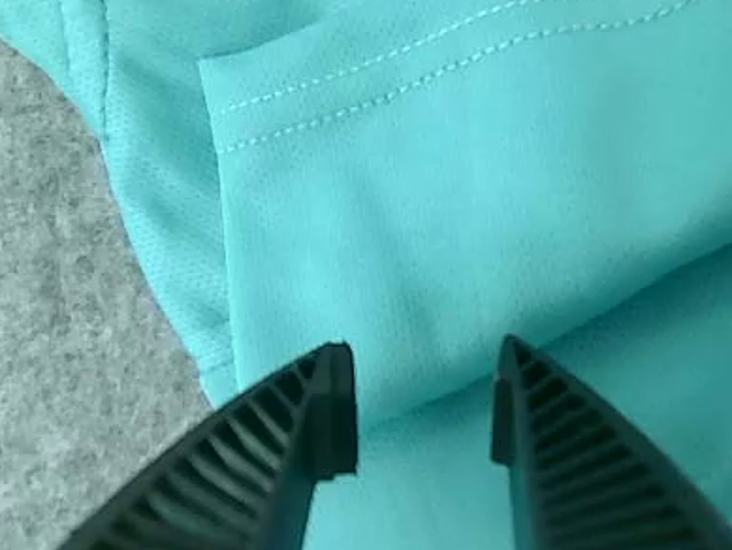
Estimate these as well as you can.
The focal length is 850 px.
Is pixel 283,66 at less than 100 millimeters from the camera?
No.
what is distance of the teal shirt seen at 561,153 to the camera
135 millimeters.
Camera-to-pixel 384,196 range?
144 millimeters.
